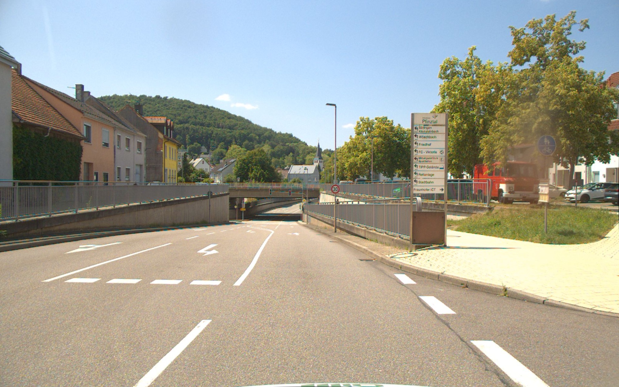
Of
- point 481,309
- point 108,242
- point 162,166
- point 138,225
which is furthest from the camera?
point 162,166

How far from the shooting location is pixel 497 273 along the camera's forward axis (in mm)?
10153

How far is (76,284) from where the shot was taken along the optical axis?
29.9ft

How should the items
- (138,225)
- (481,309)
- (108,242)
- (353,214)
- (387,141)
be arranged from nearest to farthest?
(481,309), (108,242), (353,214), (138,225), (387,141)

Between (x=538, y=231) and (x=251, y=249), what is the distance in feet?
30.5

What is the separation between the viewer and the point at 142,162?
60468 millimetres

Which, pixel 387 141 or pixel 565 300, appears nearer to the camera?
pixel 565 300

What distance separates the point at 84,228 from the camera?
75.6 feet

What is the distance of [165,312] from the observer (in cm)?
695

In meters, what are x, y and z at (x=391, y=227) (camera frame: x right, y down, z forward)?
(2.81, 1.31, 19.05)

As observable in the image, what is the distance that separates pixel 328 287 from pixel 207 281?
236cm

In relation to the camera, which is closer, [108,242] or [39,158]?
[108,242]

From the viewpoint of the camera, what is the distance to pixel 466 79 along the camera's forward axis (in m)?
32.2

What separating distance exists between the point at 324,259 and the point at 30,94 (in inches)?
1283

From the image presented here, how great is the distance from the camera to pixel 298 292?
29.1ft

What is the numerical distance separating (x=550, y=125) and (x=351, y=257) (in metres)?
13.8

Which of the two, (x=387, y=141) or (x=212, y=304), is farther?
(x=387, y=141)

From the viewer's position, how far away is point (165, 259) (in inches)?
537

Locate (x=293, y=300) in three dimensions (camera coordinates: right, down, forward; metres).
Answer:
(-0.33, 1.63, 8.08)

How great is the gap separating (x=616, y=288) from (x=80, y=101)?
52.0 m

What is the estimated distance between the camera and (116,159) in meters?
49.8

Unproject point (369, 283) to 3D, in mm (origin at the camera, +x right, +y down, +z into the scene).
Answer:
(1064, 1723, 10073)

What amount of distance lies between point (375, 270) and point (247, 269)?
3.00 m
